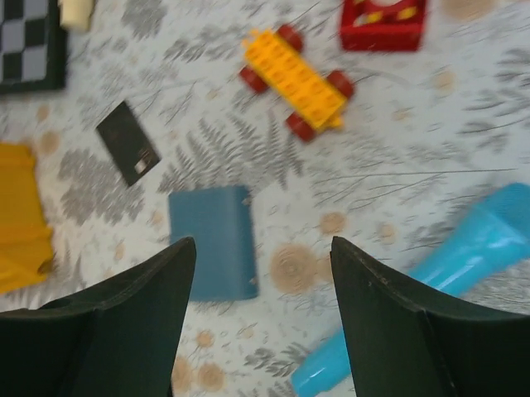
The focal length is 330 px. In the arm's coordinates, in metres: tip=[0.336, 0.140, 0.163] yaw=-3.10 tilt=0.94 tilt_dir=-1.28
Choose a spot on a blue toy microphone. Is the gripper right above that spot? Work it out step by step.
Blue toy microphone: at (490, 240)
Spot straight below the gripper: (318, 229)
Offset right in the picture ~ 0.121 m
Offset up in the picture ~ -0.003 m
Picture right, in the arm's axes = (cos(yaw), sin(yaw)) = (cos(-3.10), sin(-3.10)) = (-0.999, -0.042)
Picture up, in the arm's axes = (-sin(yaw), cos(yaw)) = (0.042, -0.999)
Move = offset right * picture right + offset up * picture up = 0.121 * (-0.999, -0.042) + (-0.003) * (0.042, -0.999) = (-0.121, -0.002) m
Target = tip + move = (0.336, 0.140) + (-0.121, -0.002) = (0.215, 0.138) m
Distance to move = sqrt((-0.121)**2 + (-0.002)**2) = 0.121 m
Lined up (within 0.02 m)? 0.121 >= 0.02, so no
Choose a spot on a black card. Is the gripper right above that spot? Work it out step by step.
Black card: at (135, 156)
Spot straight below the gripper: (318, 229)
Offset right in the picture ~ -0.199 m
Offset up in the picture ~ 0.077 m
Picture right, in the arm's axes = (cos(yaw), sin(yaw)) = (cos(-3.10), sin(-3.10)) = (-0.999, -0.042)
Picture up, in the arm's axes = (-sin(yaw), cos(yaw)) = (0.042, -0.999)
Move = offset right * picture right + offset up * picture up = -0.199 * (-0.999, -0.042) + 0.077 * (0.042, -0.999) = (0.202, -0.069) m
Target = tip + move = (0.336, 0.140) + (0.202, -0.069) = (0.538, 0.071) m
Distance to move = sqrt(0.202**2 + (-0.069)**2) = 0.213 m
Lined up (within 0.02 m)? 0.213 >= 0.02, so no
